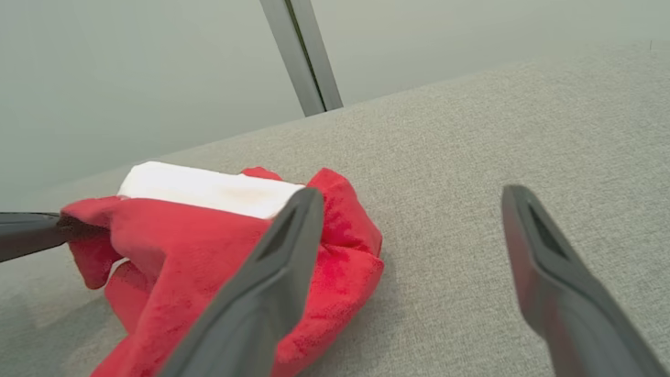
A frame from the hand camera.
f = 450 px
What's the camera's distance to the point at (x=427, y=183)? 32.8 centimetres
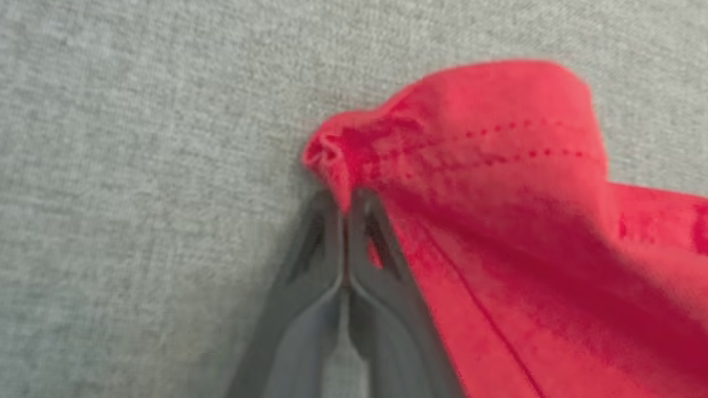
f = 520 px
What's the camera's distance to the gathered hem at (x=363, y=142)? 9.8 centimetres
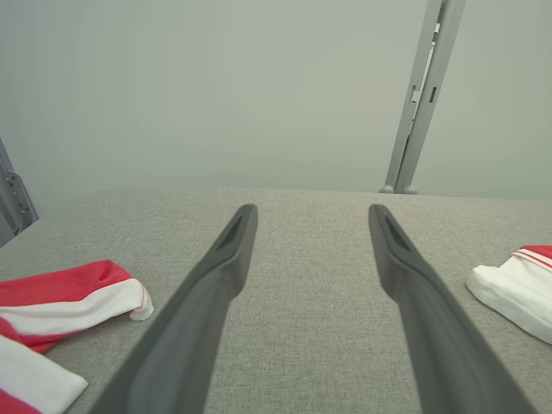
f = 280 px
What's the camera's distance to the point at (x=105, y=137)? 69.7 centimetres
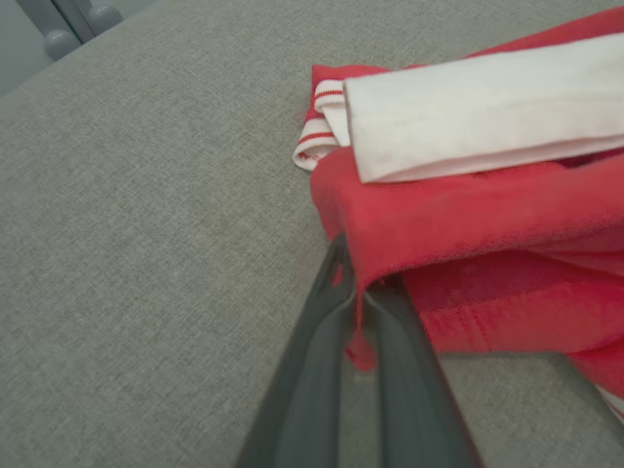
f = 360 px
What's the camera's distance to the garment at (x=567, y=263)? 10.5 centimetres
